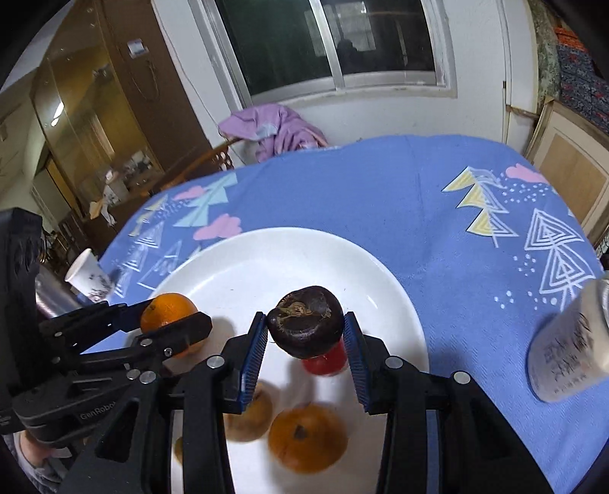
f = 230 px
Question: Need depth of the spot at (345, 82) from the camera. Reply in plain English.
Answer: The spot at (345, 82) has a depth from the camera of 943mm.

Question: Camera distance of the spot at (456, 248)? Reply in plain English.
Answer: Seen from the camera, the spot at (456, 248) lies at a depth of 190mm.

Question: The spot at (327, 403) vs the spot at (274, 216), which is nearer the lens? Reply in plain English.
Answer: Comparing the spot at (327, 403) with the spot at (274, 216), the nearer to the camera is the spot at (327, 403).

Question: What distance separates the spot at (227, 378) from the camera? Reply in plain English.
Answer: The camera sees the spot at (227, 378) at a depth of 72mm.

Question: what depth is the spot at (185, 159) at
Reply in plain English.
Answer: Relative to the camera, the spot at (185, 159) sits at a depth of 1051mm.

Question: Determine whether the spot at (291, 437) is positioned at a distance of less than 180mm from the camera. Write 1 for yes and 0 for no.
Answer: 1

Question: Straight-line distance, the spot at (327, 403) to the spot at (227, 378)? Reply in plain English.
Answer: Between the spot at (327, 403) and the spot at (227, 378), the distance is 94mm.

